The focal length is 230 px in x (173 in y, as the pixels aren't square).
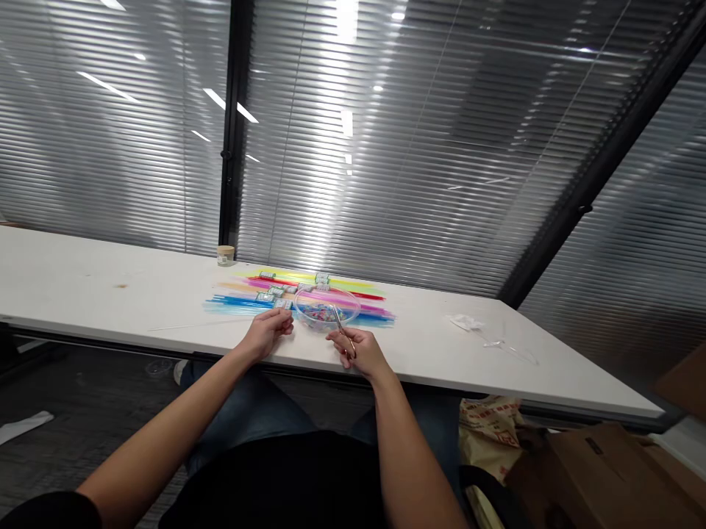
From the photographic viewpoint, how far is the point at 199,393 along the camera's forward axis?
0.933 ft

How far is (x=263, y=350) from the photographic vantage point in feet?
1.156

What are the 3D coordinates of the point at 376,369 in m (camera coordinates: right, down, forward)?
(0.033, 0.208, 0.355)

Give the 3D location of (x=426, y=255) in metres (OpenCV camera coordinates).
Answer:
(0.277, -0.046, 0.924)

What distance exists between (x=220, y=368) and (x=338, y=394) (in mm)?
997

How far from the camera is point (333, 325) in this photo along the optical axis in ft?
1.525

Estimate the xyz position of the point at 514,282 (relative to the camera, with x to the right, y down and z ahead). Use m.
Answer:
(0.623, 0.091, 0.986)

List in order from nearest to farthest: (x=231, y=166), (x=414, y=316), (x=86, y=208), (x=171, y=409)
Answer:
(x=171, y=409) < (x=414, y=316) < (x=231, y=166) < (x=86, y=208)

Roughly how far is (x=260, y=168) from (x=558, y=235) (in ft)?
3.535

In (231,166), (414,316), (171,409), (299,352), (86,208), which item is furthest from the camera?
(86,208)

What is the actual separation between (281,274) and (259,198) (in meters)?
0.404

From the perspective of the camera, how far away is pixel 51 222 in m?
0.805

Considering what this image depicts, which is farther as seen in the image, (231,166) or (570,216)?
(570,216)

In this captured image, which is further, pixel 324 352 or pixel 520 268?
pixel 520 268

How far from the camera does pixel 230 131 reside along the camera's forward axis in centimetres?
64.9

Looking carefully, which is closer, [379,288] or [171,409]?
[171,409]

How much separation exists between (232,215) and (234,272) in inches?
12.39

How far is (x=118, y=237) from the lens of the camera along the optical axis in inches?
33.13

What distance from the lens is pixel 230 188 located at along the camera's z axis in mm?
738

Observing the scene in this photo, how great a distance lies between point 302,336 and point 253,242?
62.2 cm

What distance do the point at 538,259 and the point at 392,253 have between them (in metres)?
0.520

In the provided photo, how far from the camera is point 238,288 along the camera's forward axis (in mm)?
578

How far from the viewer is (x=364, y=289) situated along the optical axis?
71.9cm
